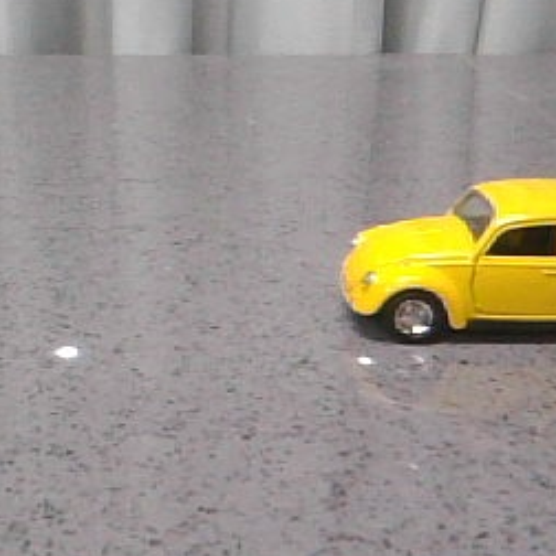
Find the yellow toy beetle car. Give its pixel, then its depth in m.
(541, 250), 0.313 m
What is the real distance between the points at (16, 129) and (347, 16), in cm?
24.7
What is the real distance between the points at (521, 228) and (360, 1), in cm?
46.8
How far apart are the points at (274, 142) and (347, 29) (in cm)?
9.8
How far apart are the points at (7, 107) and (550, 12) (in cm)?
38.9
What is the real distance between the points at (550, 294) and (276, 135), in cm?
49.9
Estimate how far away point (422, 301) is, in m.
0.312
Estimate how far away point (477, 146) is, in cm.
78.0
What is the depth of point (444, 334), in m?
0.316
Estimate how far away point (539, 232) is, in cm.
31.2
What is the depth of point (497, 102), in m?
0.765
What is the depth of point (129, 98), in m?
0.767
